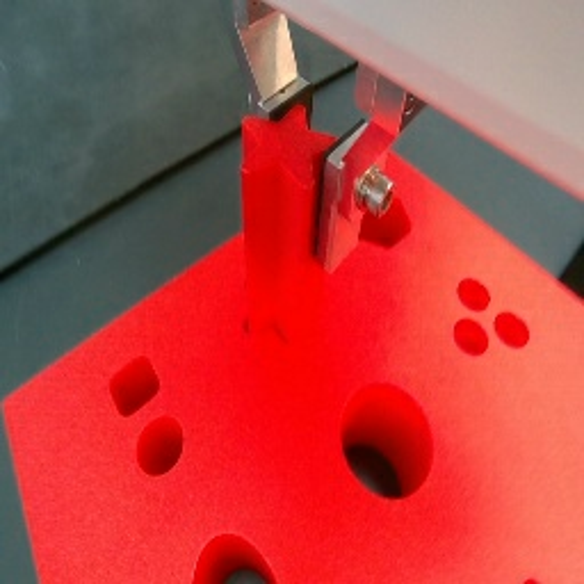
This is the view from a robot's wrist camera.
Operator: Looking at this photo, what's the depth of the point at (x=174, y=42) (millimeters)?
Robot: 280 mm
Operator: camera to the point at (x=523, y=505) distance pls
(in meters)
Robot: 0.125 m
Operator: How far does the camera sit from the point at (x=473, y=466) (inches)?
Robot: 5.2 in
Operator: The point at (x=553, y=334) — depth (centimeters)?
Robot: 15.9 cm
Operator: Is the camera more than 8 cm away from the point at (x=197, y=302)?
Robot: yes
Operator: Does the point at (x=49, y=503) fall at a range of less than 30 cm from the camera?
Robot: yes
